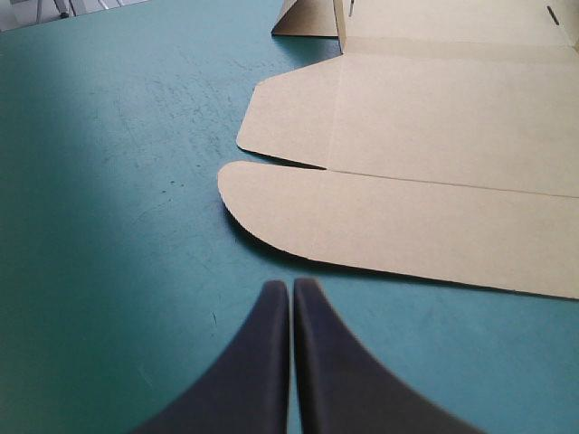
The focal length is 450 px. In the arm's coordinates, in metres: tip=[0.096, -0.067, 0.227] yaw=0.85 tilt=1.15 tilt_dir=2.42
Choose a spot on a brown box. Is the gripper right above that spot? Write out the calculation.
Brown box: pixel (452, 108)
Going straight down, the gripper lands: below the image
Offset right in the image ~ 0.178 m
Offset up in the image ~ 0.338 m
Image right, in the arm's axes = (cos(yaw), sin(yaw)) = (cos(0.85), sin(0.85)) = (0.660, 0.751)
Image up, in the arm's axes = (-sin(yaw), cos(yaw)) = (-0.751, 0.660)
Move = offset right * image right + offset up * image up = 0.178 * (0.660, 0.751) + 0.338 * (-0.751, 0.660) = (-0.136, 0.357) m
Target = tip + move = (0.096, -0.067) + (-0.136, 0.357) = (-0.040, 0.290) m
Length of the move = sqrt((-0.136)**2 + 0.357**2) = 0.382 m
Lined up (within 0.02 m)? 0.382 >= 0.02, so no
